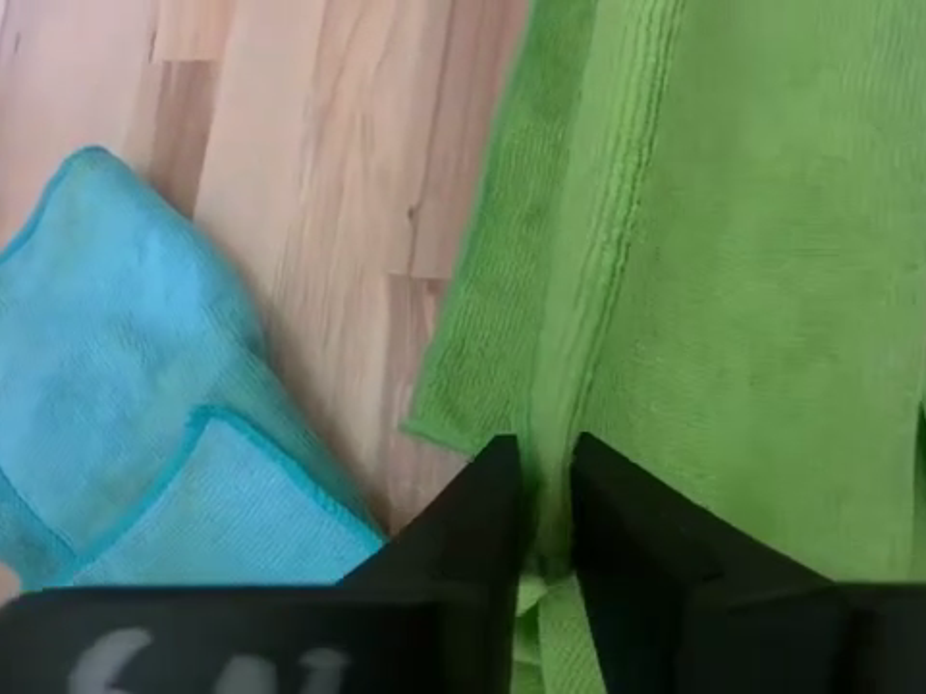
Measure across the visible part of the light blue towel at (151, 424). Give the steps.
True size ~ 13.4 cm
Opposite edges: (10, 566), (257, 319)
Size in pixels = sqrt((257 - 10)**2 + (566 - 319)**2) = 349 px
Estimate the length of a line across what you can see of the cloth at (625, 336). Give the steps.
True size ~ 14.1 cm
Opposite edges: (439, 325), (924, 355)
Size in pixels = sqrt((924 - 439)**2 + (355 - 325)**2) = 486 px
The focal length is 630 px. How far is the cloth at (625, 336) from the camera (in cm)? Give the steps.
Depth = focal length * true size / size in pixels = 630 * 14.1 / 486 = 18.3 cm
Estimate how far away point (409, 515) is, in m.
0.217
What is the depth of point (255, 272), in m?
0.244
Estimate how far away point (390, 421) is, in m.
0.222
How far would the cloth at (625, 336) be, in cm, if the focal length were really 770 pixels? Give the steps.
Depth = focal length * true size / size in pixels = 770 * 14.1 / 486 = 22.3 cm
